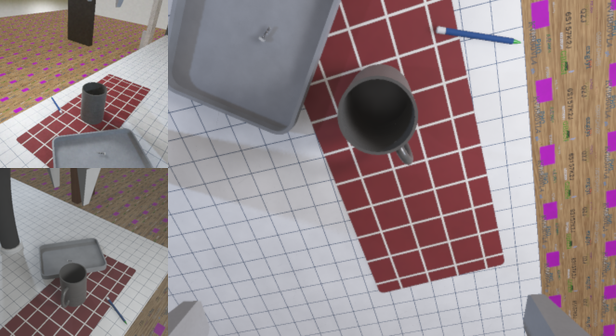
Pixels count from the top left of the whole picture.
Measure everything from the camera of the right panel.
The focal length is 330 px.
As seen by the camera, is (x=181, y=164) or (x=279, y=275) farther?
(x=279, y=275)

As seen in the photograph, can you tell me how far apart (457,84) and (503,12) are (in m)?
0.096

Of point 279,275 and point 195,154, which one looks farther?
point 279,275

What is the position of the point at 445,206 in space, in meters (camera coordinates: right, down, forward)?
(0.079, 0.057, 0.488)

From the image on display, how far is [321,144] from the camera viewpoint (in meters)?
0.448

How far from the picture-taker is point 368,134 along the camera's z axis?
1.254ft

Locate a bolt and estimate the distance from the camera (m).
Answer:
(264, 34), 0.386 m

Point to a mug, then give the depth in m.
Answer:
(379, 112), 0.428 m

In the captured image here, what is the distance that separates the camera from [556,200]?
1.226 m

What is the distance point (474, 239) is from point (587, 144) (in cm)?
85.9

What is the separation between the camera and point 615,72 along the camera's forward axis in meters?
1.049

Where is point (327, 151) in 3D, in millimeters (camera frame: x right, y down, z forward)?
(-89, -23, 452)

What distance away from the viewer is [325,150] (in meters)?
0.452

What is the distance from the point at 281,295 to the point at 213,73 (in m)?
0.364

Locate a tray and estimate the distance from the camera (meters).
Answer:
(234,53), 0.398 meters

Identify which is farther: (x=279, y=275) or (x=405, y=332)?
(x=405, y=332)

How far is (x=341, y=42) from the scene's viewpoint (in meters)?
0.398

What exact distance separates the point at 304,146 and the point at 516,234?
1.132 ft

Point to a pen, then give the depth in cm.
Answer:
(476, 35), 39.0 cm

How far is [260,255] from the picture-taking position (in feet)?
1.705

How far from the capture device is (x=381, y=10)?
0.385 m
